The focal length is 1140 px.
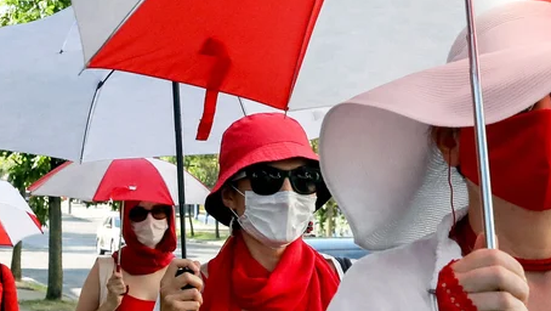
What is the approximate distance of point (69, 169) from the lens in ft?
22.5

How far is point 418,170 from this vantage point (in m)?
2.46

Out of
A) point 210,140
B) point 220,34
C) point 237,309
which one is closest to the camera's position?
point 220,34

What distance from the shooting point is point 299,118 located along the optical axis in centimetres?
480

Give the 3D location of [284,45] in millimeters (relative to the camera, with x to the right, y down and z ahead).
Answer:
(27, -327, 3375)

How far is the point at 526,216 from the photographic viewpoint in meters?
2.13

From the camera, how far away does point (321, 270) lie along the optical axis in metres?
4.00

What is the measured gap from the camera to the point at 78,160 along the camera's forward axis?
4968 millimetres

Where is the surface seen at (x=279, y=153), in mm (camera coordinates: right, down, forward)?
(15, -6, 3984)

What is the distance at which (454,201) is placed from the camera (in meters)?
2.44

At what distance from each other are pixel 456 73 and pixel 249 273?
1825 mm

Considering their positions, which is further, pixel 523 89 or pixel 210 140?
pixel 210 140

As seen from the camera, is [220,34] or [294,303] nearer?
[220,34]

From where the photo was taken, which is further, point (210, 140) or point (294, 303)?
point (210, 140)

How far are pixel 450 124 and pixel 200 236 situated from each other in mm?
54859

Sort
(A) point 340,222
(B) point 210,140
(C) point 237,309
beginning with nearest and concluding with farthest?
(C) point 237,309 < (B) point 210,140 < (A) point 340,222

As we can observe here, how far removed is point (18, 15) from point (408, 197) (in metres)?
16.4

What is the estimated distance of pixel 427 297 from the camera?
215cm

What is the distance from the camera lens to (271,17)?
10.7ft

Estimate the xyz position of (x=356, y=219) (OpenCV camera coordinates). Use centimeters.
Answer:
(17, 14, 241)

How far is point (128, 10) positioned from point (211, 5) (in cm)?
28

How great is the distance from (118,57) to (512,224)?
4.32ft

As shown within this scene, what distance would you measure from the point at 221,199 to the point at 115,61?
1.26m
